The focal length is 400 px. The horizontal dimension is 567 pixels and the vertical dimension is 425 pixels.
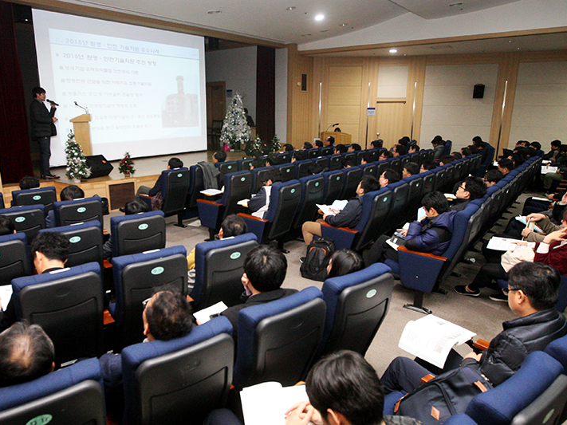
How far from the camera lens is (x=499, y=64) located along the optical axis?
38.6 feet

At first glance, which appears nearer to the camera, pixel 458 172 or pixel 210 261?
pixel 210 261

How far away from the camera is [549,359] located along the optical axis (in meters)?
1.39

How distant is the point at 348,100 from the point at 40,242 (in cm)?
1269

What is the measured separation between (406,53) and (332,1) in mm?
4517

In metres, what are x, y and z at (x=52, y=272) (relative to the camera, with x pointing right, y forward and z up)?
(-1.30, 2.27, -0.34)

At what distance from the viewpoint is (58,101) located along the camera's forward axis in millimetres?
8085

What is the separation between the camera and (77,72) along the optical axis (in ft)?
27.2

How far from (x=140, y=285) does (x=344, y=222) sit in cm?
255

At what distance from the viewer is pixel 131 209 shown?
3.93 meters

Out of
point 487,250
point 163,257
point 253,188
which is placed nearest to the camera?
point 163,257

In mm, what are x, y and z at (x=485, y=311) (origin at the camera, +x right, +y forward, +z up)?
(1942, 3803, -951)

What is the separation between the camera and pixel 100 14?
334 inches

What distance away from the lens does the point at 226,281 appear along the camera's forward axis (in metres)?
2.89

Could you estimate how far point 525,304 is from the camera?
2.02 metres

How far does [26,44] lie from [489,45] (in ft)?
39.7

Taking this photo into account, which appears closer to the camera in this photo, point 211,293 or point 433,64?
point 211,293

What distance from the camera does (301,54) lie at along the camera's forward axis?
13.2m

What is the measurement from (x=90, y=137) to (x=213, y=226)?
4.77 meters

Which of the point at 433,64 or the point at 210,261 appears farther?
the point at 433,64

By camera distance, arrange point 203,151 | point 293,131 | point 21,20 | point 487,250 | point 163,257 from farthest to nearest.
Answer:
point 293,131
point 203,151
point 21,20
point 487,250
point 163,257

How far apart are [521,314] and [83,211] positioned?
3.86 metres

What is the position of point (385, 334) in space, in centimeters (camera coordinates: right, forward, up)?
(86, 335, -103)
